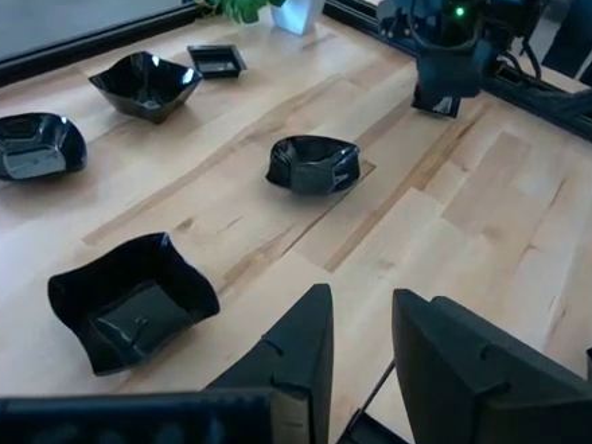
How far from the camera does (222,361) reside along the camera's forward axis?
0.31 metres

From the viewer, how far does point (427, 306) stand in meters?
0.09

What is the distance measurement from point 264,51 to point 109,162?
0.963 feet

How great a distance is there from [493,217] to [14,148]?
0.46 meters

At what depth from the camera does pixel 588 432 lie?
0.04m

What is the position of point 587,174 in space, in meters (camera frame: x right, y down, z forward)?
(0.371, -0.061, 0.527)

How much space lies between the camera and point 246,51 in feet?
2.00

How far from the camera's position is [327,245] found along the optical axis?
1.292ft

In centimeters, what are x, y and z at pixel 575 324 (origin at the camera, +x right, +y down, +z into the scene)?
(24.8, 9.1, 36.5)

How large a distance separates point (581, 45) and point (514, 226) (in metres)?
0.64

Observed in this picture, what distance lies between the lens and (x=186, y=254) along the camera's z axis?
368mm

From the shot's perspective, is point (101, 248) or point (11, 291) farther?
point (101, 248)

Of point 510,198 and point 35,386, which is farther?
point 510,198

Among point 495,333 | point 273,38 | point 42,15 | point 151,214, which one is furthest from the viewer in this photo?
point 42,15

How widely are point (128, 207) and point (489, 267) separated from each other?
0.34 m

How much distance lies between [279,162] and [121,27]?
12.52 inches

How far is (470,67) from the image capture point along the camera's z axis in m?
0.44

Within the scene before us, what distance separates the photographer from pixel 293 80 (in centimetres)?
57.9

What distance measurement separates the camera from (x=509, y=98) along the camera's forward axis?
0.62m

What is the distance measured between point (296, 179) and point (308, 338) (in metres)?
0.34

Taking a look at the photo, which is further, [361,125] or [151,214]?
[361,125]

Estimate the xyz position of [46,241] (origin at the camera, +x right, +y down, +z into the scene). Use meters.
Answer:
(-0.198, 0.016, 0.360)

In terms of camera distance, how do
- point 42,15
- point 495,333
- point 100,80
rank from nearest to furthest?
point 495,333 < point 100,80 < point 42,15
